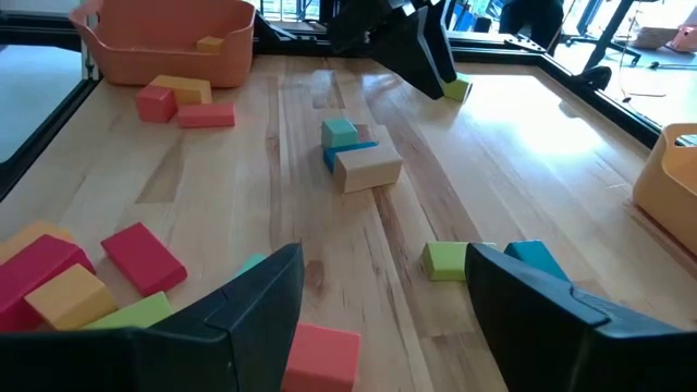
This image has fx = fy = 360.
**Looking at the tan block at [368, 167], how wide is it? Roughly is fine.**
The tan block at [368, 167]: about 4cm.

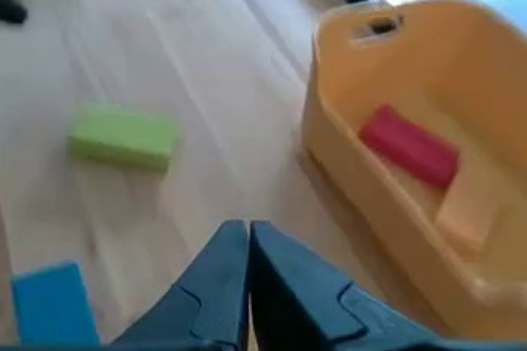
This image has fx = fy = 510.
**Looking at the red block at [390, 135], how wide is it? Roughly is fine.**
The red block at [390, 135]: about 3cm.

